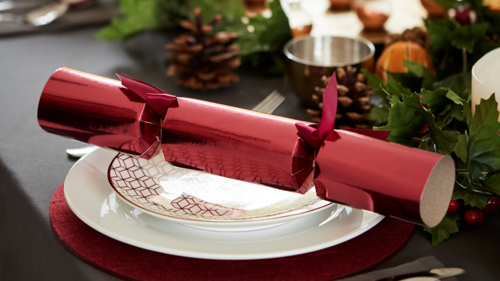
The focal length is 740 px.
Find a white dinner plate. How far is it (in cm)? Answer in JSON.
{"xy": [200, 240], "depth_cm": 56.2}
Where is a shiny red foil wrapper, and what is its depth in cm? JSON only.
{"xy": [250, 148], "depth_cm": 56.6}
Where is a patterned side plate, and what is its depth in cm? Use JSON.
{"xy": [206, 195], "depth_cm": 60.4}
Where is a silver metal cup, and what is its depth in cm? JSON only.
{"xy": [323, 60], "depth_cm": 85.9}
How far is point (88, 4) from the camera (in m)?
1.17
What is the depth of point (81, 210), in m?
0.58
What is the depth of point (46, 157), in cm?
71.1
